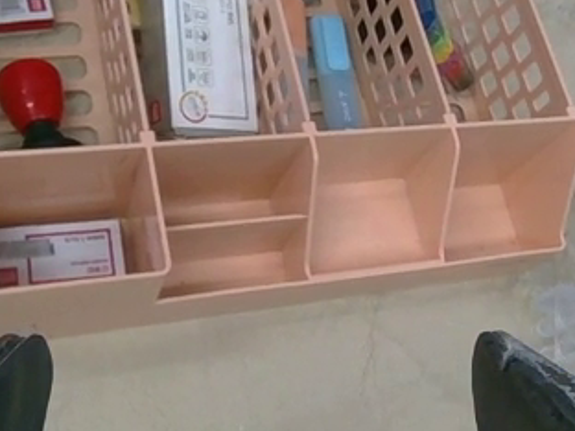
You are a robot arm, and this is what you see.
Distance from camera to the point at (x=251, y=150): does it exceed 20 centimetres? yep
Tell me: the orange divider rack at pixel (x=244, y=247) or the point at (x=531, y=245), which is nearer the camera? orange divider rack at pixel (x=244, y=247)
